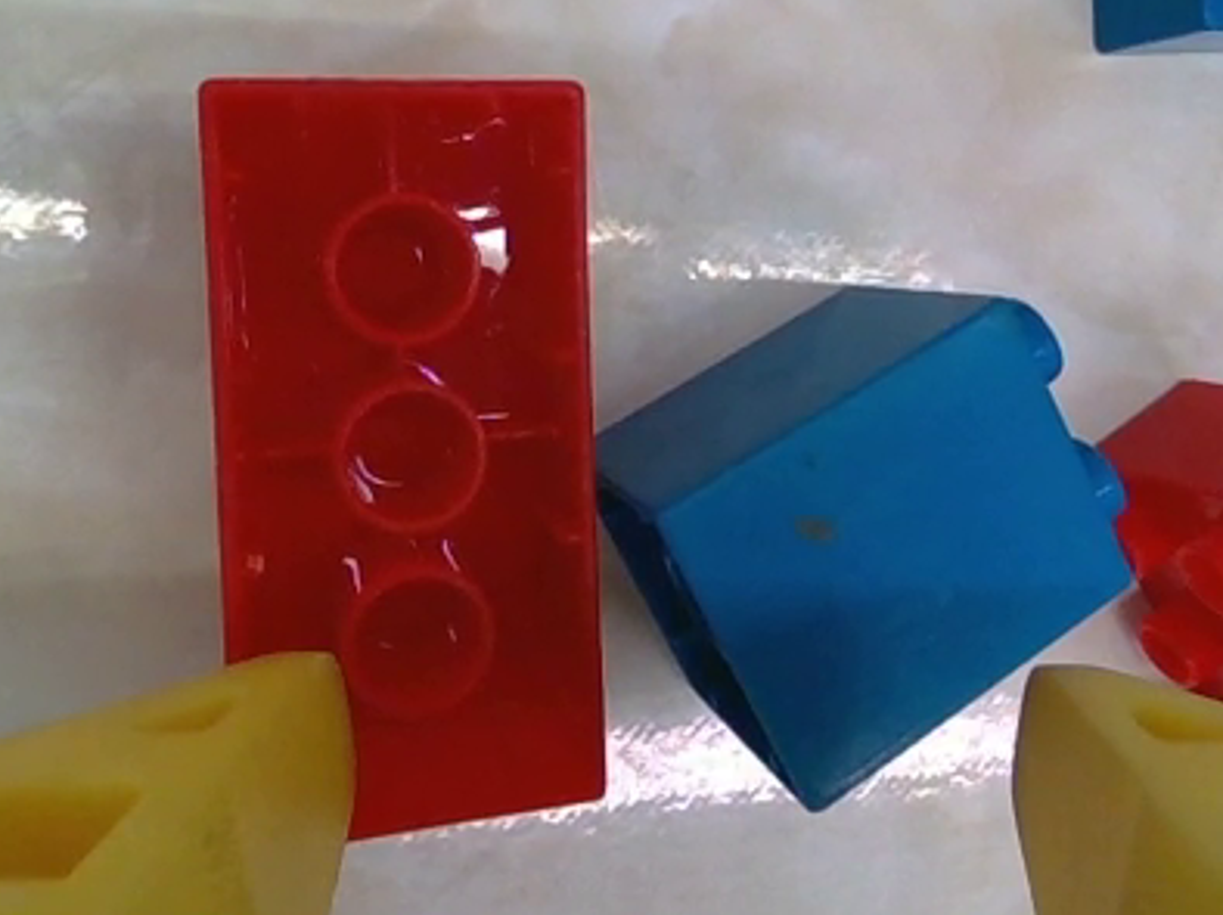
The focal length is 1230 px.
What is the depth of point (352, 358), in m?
0.102
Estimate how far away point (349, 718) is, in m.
0.093
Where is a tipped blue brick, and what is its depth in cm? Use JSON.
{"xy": [855, 528], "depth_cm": 10.7}
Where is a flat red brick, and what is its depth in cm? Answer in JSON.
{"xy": [408, 438], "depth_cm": 10.4}
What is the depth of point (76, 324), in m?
0.116
